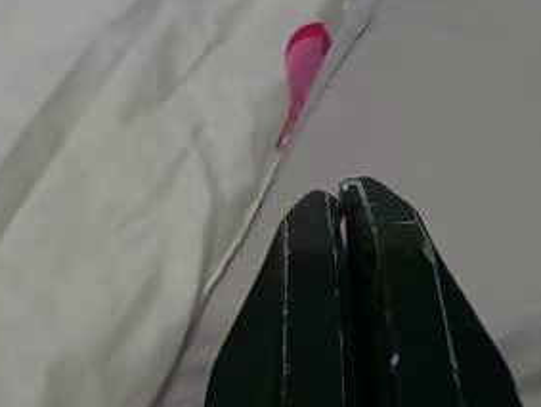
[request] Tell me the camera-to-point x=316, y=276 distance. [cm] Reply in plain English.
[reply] It's about 8.6 cm away.
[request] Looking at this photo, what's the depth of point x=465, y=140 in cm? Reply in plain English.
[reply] 42.6 cm from the camera.
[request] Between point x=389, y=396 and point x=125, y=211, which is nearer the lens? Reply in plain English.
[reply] Point x=389, y=396 is closest.
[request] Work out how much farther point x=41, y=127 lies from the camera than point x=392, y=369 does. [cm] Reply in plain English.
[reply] Just about 28.0 cm.
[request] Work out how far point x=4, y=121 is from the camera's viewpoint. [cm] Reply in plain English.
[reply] Somewhere near 35.1 cm.
